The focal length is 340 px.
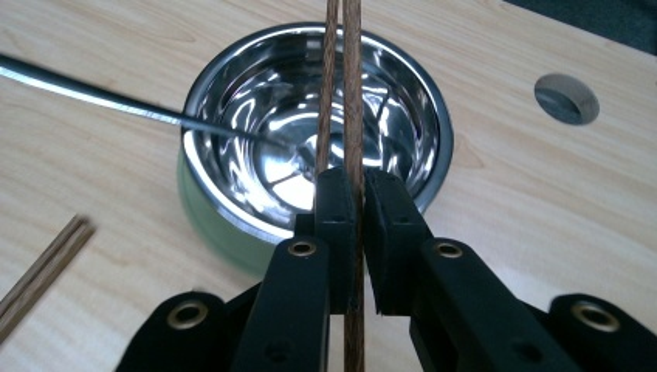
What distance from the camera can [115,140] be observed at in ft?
0.712

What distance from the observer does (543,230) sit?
21.1cm

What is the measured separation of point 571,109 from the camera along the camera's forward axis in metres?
0.264

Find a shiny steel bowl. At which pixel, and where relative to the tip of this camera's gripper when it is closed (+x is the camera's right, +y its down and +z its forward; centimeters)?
(434, 117), offset (4.8, -4.3, 6.7)

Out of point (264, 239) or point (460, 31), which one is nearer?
point (264, 239)

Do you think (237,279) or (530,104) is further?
(530,104)

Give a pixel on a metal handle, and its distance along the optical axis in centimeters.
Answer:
(78, 92), 13.7 centimeters

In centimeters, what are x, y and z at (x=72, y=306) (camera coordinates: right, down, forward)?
(-13.4, 6.3, 17.5)

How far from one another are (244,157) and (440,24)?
0.696ft

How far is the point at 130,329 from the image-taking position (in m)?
0.173

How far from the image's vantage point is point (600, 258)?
0.206 metres

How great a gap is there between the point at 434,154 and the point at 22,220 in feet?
0.766

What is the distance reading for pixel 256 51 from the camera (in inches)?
7.64

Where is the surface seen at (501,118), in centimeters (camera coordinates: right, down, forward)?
(12.7, -4.9, 24.6)

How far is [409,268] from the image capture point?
7.7 cm

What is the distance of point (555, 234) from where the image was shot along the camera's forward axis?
0.210 meters

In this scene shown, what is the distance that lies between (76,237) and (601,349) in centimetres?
22.5

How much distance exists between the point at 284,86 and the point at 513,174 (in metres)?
0.163
